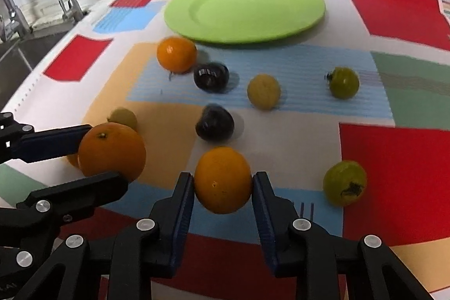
- Suppose two copies of the metal faucet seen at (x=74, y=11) slid sideways at the same speed in opposite directions. Which way, left or right, is the one that exits the photo first going?
- Left
- A card covers exactly one half of the image, right or left. Which half must it be if the metal faucet is showing?
- Right
